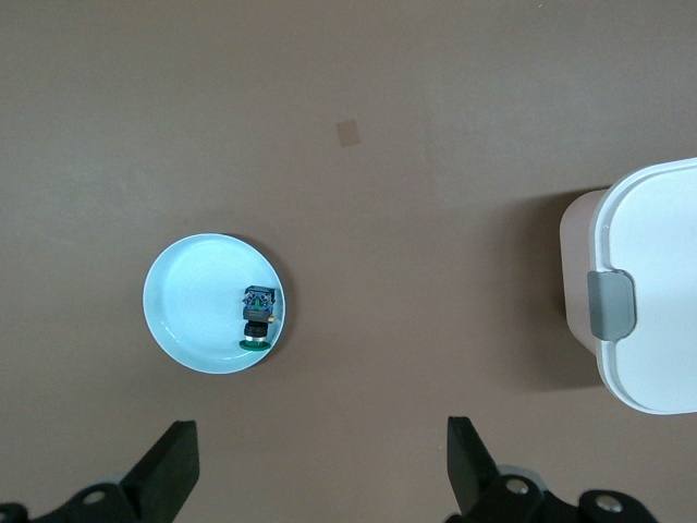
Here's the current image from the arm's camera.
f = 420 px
- State the lateral offset of the light blue plate near [197, 282] with respect to the gripper tips. In inches, please.
- That's 7.6 inches to the left.
- If the gripper moves 20 inches in the direction it points, is it still short of the light blue plate near [197, 282], or not?
- No
